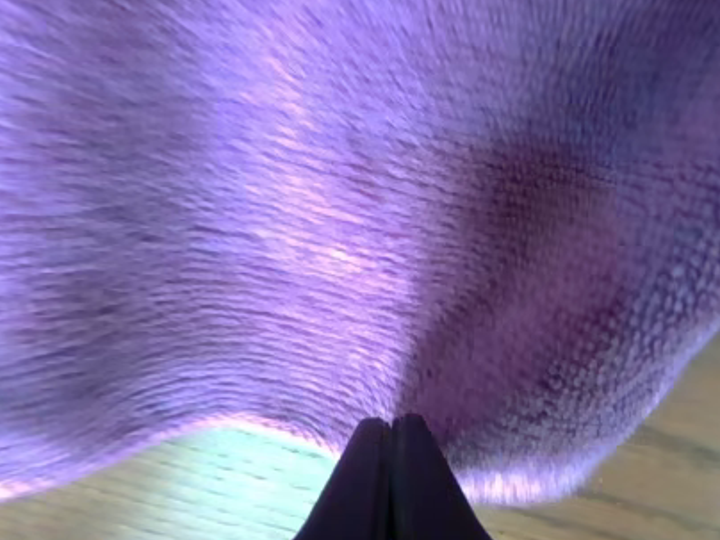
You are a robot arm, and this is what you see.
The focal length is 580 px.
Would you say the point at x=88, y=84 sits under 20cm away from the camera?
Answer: Yes
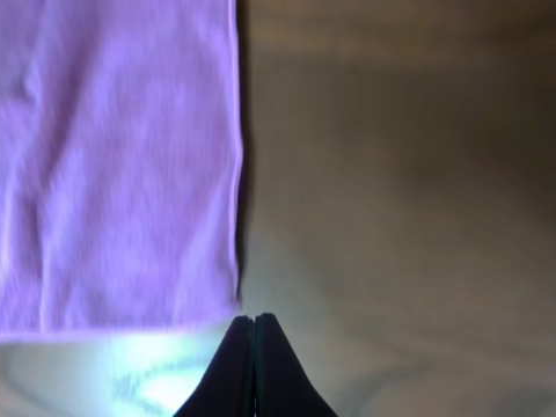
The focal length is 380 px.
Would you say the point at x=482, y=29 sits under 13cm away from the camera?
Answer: No
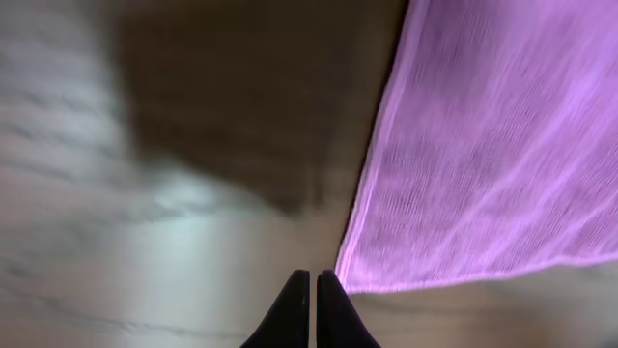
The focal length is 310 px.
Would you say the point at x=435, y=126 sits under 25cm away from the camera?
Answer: Yes
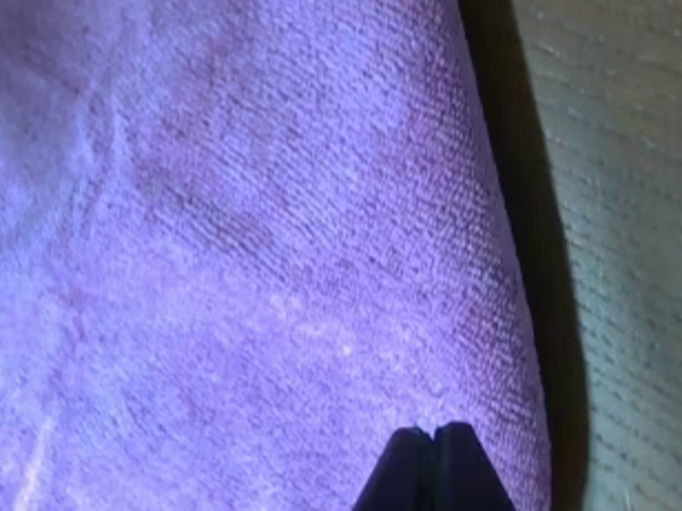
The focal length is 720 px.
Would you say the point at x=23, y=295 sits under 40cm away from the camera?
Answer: Yes
